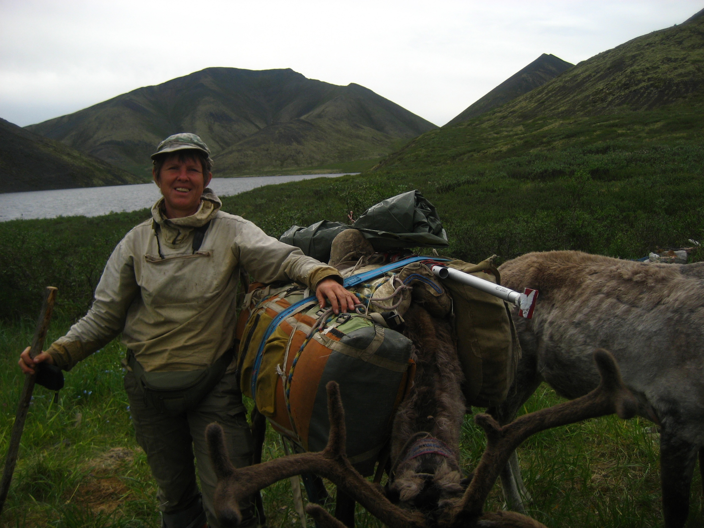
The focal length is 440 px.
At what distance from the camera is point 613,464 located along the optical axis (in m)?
4.01

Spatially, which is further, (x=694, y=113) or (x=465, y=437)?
(x=694, y=113)

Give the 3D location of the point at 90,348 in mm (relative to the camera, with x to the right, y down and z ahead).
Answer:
(-1721, 557, 2869)

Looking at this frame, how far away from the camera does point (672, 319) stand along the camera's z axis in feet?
9.66

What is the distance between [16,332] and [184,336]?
694 centimetres

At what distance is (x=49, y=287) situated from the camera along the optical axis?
2.96 m

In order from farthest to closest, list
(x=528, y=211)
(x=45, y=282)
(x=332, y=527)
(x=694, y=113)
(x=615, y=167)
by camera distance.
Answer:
1. (x=694, y=113)
2. (x=615, y=167)
3. (x=528, y=211)
4. (x=45, y=282)
5. (x=332, y=527)

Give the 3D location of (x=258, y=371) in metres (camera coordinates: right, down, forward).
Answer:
(-0.51, 0.59, 2.38)

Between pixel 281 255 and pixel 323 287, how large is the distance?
531mm

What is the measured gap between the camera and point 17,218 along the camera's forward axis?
31.2 metres

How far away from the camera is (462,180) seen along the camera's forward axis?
2411cm

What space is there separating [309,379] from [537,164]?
27027mm

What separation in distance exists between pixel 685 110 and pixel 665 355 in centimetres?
4894

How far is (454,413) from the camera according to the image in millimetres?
2225

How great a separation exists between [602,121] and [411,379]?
49237mm

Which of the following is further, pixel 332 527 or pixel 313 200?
pixel 313 200

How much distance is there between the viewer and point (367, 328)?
2.01m

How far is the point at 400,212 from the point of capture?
10.3ft

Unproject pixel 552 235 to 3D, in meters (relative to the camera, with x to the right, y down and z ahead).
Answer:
(4.52, -0.64, 9.85)

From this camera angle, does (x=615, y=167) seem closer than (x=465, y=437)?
No

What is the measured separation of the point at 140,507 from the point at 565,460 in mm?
3712

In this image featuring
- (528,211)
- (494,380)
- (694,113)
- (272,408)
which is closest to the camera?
(272,408)

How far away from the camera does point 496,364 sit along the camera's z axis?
2672 mm
